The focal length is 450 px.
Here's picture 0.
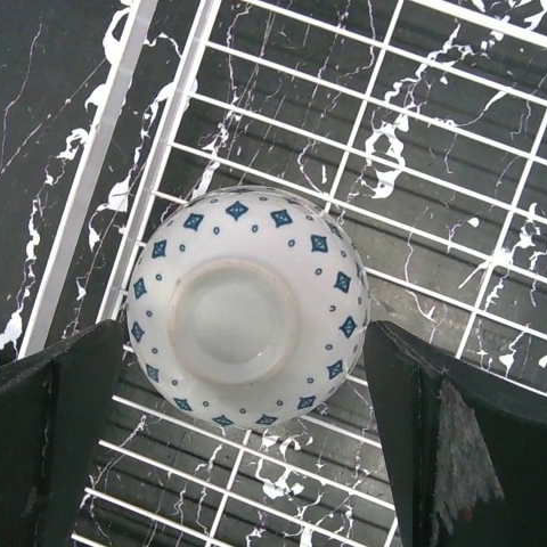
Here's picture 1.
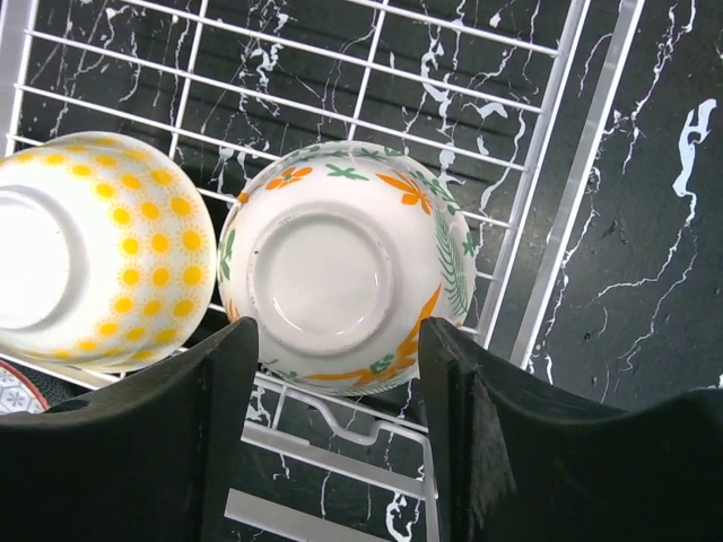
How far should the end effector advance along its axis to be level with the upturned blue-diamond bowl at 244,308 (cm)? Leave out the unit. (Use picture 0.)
1.4
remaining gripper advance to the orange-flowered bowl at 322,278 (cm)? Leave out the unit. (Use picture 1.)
2.1
